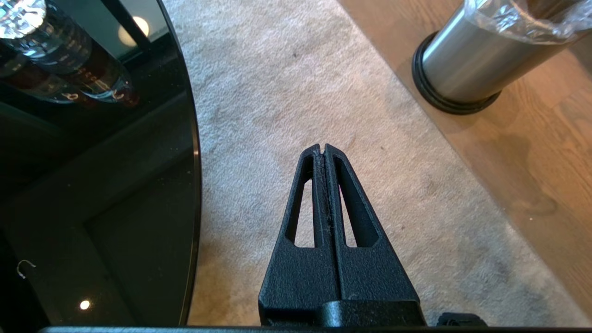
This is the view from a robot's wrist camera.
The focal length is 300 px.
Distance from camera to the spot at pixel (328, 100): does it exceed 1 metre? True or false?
False.
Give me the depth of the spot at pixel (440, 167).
72.6 centimetres.
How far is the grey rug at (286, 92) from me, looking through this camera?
75.3 centimetres.
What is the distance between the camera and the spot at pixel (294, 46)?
77.8 centimetres.
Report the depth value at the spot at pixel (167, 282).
25.1 centimetres.
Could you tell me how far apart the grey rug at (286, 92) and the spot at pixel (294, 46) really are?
13.3 centimetres.
